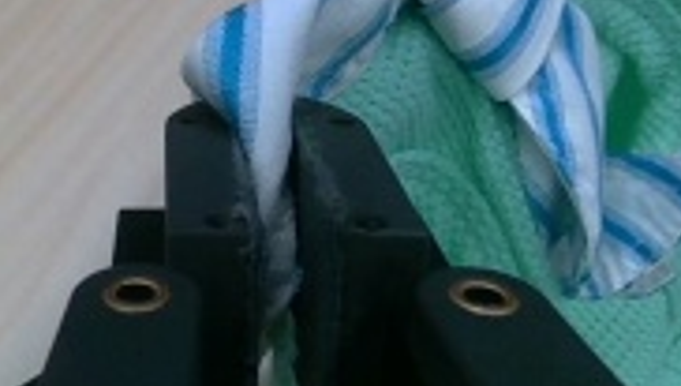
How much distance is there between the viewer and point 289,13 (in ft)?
0.321

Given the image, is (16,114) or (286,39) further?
(16,114)

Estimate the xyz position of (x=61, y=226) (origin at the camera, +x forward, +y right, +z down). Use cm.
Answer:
(23.7, -8.4, 1.1)

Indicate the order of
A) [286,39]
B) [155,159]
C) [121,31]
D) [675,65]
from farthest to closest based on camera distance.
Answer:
[121,31] → [155,159] → [675,65] → [286,39]

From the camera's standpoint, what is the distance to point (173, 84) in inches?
10.57

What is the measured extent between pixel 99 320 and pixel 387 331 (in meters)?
0.028

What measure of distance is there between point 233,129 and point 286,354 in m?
0.027

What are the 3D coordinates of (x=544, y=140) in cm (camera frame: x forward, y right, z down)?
(13.4, 3.1, -0.9)

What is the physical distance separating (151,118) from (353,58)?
0.501 feet

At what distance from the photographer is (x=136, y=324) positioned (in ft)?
0.222

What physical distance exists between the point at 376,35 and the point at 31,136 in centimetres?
16.9

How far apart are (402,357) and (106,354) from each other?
0.098ft

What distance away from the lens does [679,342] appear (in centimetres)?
22.4

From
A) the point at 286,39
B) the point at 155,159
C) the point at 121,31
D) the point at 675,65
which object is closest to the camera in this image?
the point at 286,39

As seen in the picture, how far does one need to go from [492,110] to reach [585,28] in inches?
0.89

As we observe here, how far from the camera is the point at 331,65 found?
0.119 meters

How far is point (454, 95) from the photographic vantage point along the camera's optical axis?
133mm

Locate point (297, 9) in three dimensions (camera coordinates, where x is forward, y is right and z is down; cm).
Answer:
(9.9, -0.5, -2.2)

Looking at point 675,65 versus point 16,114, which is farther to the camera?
point 16,114

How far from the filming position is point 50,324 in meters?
0.220

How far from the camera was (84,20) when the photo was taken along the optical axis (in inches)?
11.09

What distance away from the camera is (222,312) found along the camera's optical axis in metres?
0.080
